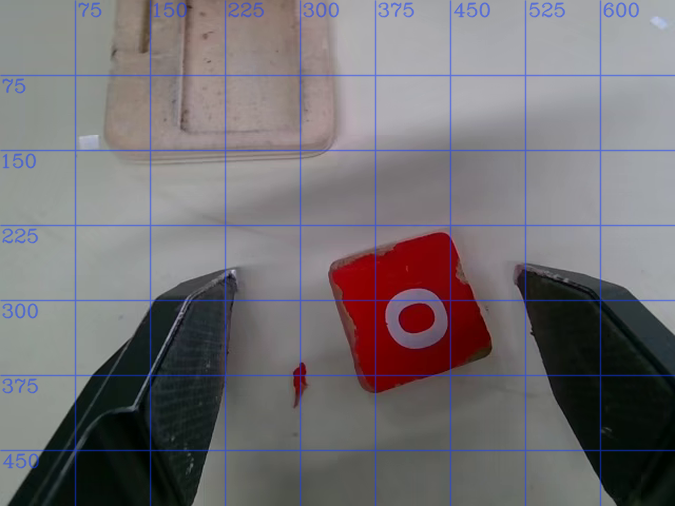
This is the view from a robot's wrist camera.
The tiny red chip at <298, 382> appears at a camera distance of 3.9 inches.
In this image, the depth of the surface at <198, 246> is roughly 4.2 inches.
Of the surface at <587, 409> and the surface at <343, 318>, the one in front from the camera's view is the surface at <587, 409>.
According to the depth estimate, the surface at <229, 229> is 4.3 inches from the camera.
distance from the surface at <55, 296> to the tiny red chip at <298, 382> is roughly 2.5 inches
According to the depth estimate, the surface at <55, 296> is 3.9 inches from the camera.
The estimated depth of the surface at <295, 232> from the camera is 4.3 inches.
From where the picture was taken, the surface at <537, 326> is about 3.7 inches away.
